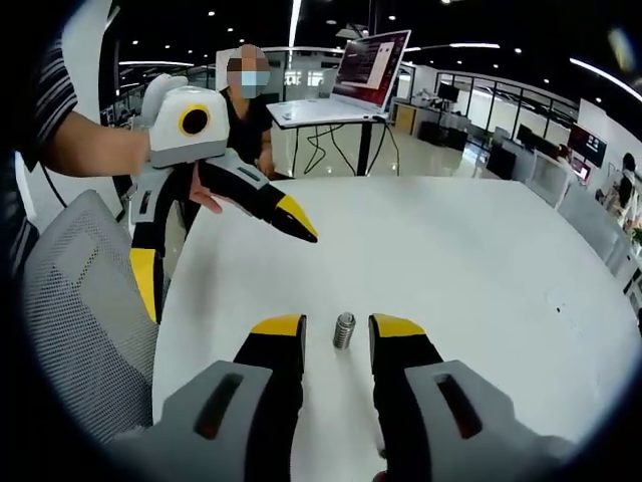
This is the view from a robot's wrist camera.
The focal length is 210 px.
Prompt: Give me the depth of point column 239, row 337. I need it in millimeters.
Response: 190

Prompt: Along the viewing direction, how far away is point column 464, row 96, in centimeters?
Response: 379

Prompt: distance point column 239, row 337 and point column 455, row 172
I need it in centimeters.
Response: 339

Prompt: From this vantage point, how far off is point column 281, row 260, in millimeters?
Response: 293

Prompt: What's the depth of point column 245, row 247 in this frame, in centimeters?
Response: 31

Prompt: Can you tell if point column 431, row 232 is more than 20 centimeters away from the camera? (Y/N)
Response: Y.

